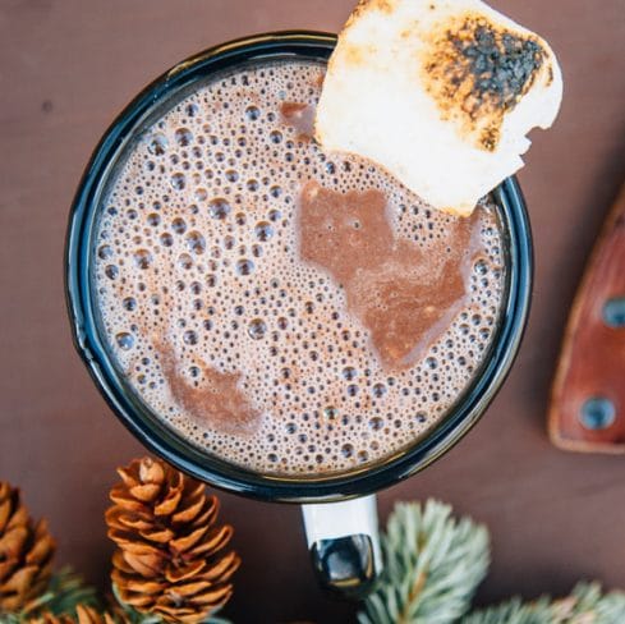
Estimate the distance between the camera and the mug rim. Measured from the camera, the mug rim is 292mm away.
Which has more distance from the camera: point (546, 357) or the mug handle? Between the mug handle and point (546, 357), the one lying at greater depth is point (546, 357).
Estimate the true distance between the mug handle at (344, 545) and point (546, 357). The mug handle at (344, 545) and point (546, 357) sit about 73mm from each other.
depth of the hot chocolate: The distance between the camera and the hot chocolate comes out to 292mm.
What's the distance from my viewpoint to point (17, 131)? Point (17, 131) is at a depth of 335mm.
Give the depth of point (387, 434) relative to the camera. The estimated depth of point (387, 434) from the camera is 296mm.
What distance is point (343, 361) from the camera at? The camera is separated from point (343, 361) by 294mm.
